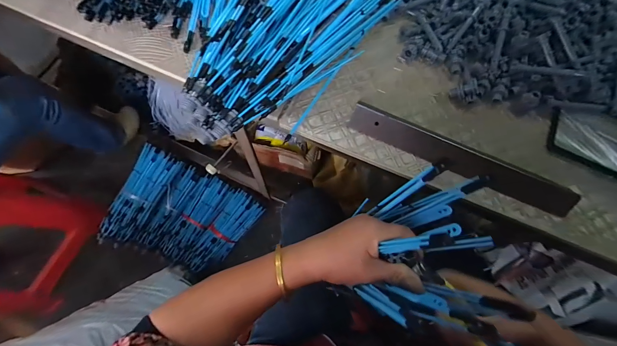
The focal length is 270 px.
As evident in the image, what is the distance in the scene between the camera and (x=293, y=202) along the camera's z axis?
22.48 inches

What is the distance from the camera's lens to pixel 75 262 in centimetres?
98.4

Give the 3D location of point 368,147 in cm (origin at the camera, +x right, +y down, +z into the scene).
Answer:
(8.8, -3.8, 39.8)

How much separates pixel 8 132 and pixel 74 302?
0.664m

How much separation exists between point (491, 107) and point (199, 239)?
3.210 ft

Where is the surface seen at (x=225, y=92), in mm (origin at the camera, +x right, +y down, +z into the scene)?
(-106, -103, 348)

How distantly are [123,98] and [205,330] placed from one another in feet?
3.481

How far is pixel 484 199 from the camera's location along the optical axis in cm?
37.3

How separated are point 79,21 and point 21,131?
481mm

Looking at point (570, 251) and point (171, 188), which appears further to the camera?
point (171, 188)

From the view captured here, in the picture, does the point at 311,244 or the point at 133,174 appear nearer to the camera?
the point at 311,244

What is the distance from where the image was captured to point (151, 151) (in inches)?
37.95

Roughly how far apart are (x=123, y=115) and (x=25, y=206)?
0.420 meters

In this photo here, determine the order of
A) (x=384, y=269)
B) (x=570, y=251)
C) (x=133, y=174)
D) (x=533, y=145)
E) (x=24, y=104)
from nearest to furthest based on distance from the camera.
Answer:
(x=384, y=269) < (x=570, y=251) < (x=533, y=145) < (x=24, y=104) < (x=133, y=174)

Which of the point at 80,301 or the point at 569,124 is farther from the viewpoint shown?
the point at 80,301

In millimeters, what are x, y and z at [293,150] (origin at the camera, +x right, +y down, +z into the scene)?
(-53, -82, 1005)

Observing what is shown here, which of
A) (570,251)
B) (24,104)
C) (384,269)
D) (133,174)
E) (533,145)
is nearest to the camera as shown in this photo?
(384,269)

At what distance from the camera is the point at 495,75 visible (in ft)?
1.412

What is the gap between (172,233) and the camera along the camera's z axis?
103.8 centimetres

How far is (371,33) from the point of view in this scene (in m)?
0.469

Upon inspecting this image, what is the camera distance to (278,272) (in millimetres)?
281

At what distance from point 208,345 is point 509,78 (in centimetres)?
55.0

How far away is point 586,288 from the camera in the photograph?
0.723m
